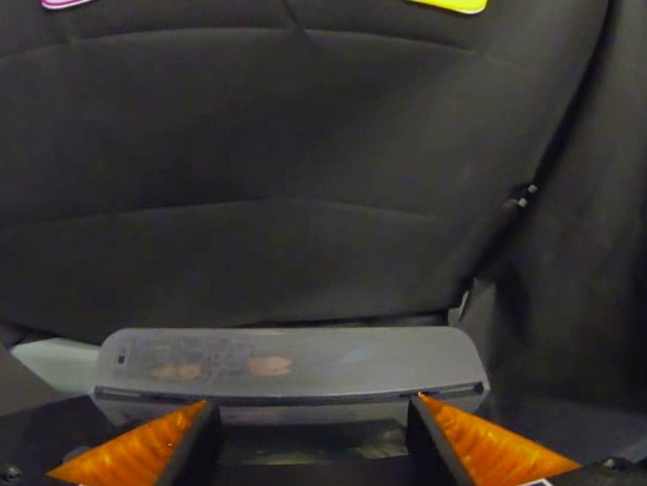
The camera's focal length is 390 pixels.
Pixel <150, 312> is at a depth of 83.1 centimetres.
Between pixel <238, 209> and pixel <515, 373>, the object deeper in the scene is pixel <515, 373>.
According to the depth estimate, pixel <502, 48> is 53.2 centimetres from the camera.
